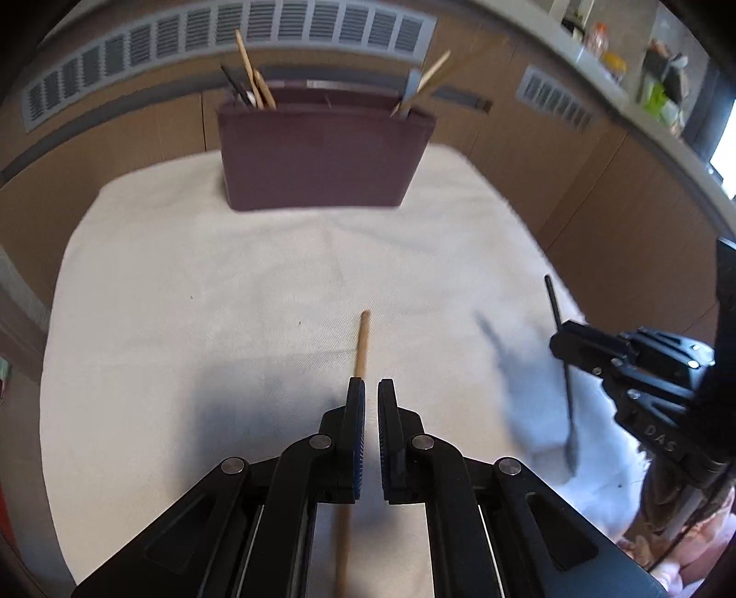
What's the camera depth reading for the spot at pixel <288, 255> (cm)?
21.3 cm.
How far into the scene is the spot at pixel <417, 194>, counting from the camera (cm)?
29.9 cm.
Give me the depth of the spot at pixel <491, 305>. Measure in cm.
22.6 cm.
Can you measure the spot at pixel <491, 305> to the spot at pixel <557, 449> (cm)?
13.3 cm.
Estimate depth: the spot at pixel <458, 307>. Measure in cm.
21.8 cm.
